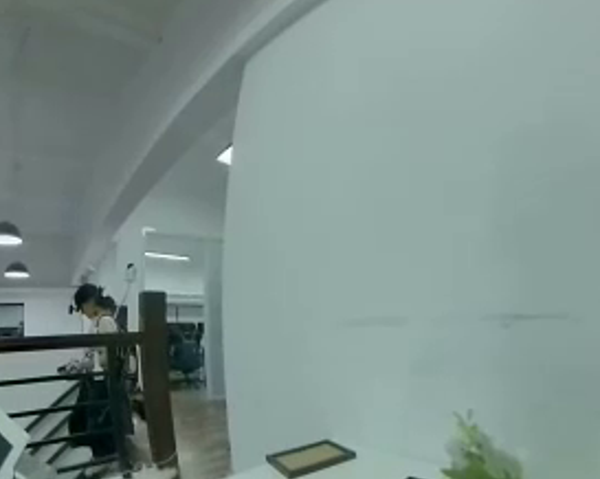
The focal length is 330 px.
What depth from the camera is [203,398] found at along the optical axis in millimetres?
4188

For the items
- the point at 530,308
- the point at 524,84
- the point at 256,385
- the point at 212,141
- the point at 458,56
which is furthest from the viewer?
the point at 212,141

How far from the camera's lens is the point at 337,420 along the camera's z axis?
705 mm

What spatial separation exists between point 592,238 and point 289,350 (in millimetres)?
755

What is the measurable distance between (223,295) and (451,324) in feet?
2.820

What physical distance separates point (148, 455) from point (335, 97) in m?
2.723

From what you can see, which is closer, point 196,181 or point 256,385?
point 256,385

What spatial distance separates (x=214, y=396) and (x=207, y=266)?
168.2 centimetres

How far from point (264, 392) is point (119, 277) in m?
3.820

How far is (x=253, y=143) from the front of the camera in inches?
47.60

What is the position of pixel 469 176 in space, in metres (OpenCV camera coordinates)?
(0.302, -0.131, 0.575)

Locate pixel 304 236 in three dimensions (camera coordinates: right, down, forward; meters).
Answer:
(0.011, -0.009, 0.902)

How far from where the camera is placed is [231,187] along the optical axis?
4.187ft

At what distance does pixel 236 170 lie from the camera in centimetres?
127.6

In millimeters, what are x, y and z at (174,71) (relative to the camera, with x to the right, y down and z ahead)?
(-807, -1056, 2158)

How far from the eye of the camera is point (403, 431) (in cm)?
56.6

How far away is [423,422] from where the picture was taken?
21.11 inches

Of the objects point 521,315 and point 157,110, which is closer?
point 521,315

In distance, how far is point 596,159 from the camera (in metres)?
0.403

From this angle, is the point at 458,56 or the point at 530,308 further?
the point at 458,56

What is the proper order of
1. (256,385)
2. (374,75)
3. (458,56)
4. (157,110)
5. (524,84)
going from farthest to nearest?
(157,110) > (256,385) > (374,75) > (458,56) > (524,84)

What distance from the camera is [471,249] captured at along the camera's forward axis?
0.541m

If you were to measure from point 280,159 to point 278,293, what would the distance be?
0.404 m
